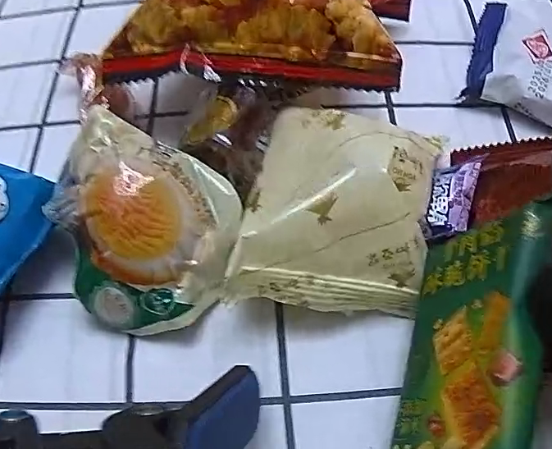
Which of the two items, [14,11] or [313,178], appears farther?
[14,11]

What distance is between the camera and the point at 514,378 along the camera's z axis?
128 mm

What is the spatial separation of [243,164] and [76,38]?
0.130 meters

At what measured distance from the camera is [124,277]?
176mm

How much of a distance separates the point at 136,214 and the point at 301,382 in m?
0.068

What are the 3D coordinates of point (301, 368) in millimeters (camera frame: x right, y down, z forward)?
(7, 43, 180)

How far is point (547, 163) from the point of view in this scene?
6.56 inches

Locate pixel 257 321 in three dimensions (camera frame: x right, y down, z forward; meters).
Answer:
(-0.006, 0.030, 0.189)

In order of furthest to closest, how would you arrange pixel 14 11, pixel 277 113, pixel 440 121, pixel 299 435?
pixel 14 11
pixel 440 121
pixel 277 113
pixel 299 435

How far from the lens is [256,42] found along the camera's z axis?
0.646 feet

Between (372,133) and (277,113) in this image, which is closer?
(372,133)

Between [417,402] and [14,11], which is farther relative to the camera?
[14,11]

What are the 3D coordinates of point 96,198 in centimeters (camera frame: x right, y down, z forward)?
(-5.4, -0.8, 17.7)

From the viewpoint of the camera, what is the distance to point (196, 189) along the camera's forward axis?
18.4 centimetres

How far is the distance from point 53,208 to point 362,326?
102 mm

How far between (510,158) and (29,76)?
20.4 centimetres

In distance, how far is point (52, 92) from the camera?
249 millimetres

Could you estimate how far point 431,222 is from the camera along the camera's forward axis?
0.185 metres

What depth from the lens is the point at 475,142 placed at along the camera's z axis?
22.5 cm

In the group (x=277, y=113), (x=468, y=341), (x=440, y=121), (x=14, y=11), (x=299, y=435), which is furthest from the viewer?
(x=14, y=11)

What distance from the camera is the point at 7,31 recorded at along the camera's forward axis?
10.76 inches

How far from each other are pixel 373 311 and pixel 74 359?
9.6 centimetres

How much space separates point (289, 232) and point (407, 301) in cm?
4.4
